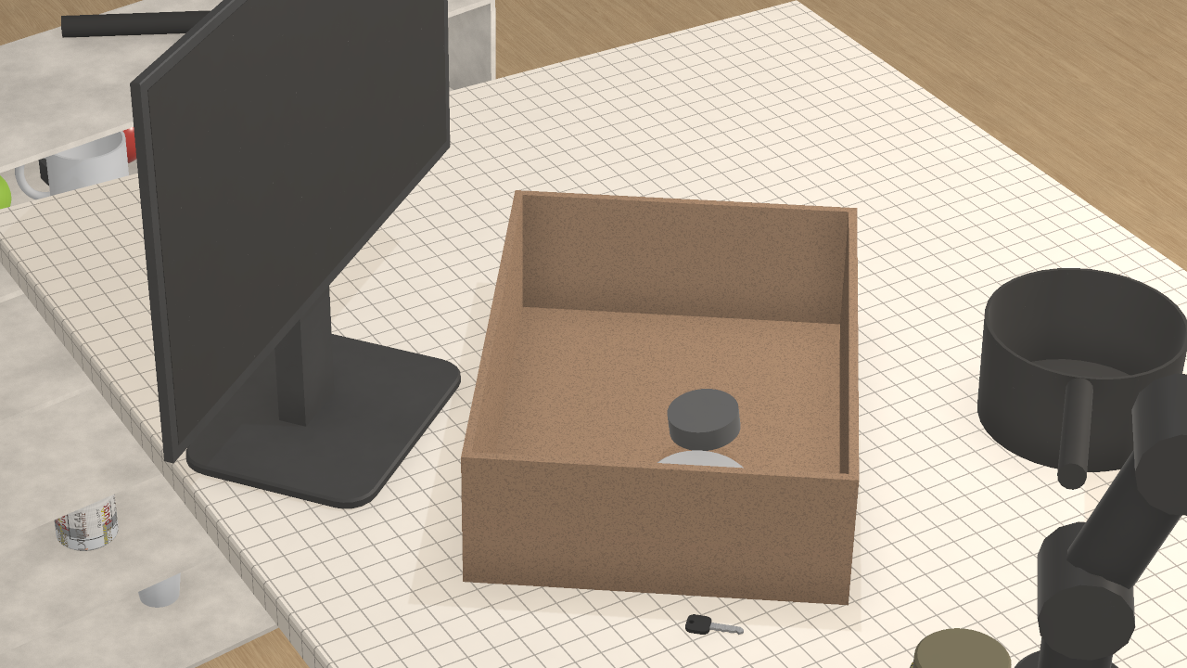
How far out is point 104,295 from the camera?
2.431 metres

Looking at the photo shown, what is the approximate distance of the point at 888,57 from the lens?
464.0 centimetres

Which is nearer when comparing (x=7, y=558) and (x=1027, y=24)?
(x=7, y=558)

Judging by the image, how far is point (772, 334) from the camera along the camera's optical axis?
7.833ft

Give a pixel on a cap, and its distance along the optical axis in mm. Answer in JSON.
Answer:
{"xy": [704, 419], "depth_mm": 2184}

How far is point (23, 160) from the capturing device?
2.775 metres

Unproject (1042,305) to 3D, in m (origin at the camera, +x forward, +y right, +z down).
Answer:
(2.326, 0.389, -0.024)

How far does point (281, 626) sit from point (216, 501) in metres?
0.145

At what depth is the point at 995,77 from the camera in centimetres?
458.3

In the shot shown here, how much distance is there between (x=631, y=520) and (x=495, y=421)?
0.698 ft

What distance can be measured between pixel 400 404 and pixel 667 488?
1.100 ft

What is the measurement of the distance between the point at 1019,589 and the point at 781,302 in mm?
410

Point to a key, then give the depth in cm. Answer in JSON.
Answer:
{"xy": [706, 625], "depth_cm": 204.9}

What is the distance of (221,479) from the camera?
220.0 cm

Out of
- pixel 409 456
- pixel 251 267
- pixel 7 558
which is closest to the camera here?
pixel 251 267

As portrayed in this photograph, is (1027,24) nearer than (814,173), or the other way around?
(814,173)

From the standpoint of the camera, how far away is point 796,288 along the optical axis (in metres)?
2.385

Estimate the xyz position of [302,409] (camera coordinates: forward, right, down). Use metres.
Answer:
(2.239, -0.242, 0.063)

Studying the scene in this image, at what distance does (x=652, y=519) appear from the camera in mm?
2046
